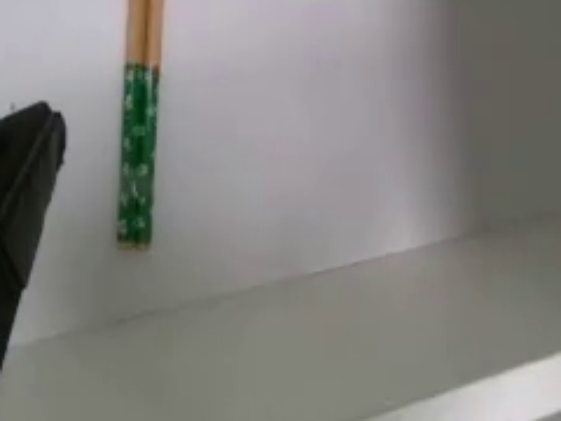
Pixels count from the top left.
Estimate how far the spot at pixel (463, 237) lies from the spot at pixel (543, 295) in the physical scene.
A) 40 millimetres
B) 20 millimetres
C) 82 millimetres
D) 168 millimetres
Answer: C
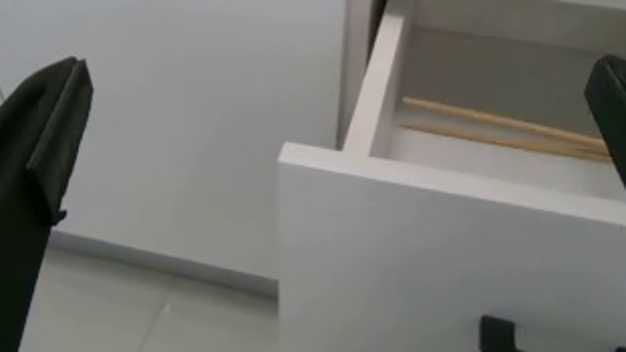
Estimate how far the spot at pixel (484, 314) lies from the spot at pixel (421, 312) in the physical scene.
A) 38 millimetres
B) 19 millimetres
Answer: A
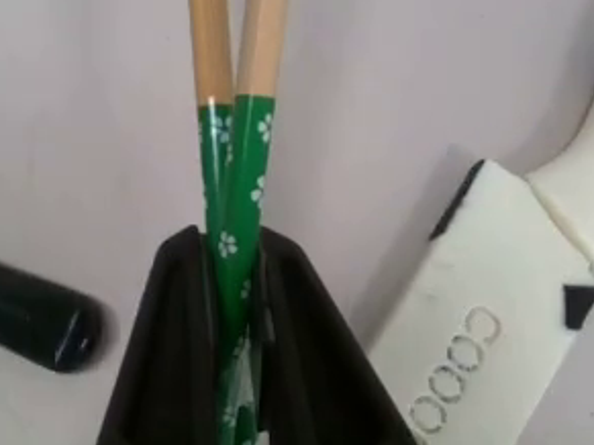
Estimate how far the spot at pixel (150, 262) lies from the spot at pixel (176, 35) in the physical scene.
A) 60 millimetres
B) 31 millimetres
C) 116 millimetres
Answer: A
